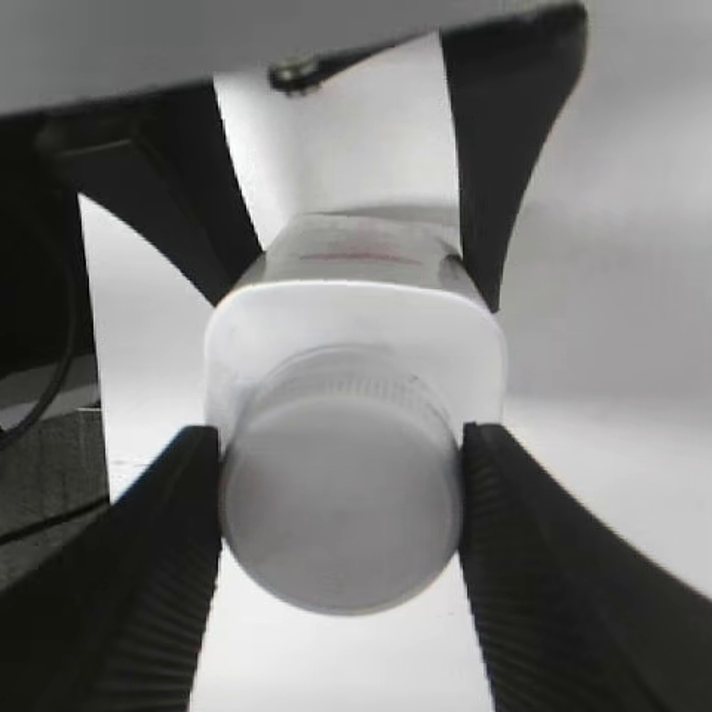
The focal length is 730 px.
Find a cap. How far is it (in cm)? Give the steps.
Pixel: (340, 506)
Opposite edges: (341, 350), (341, 613)
Size in the image = 613 - 350 = 263 px
Physical size ~ 4.1 cm
Depth = focal length * physical size / size in the image = 730 * 4.1 / 263 = 11.4 cm
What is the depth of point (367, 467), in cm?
10.8
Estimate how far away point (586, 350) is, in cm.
22.0
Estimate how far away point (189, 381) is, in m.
0.24
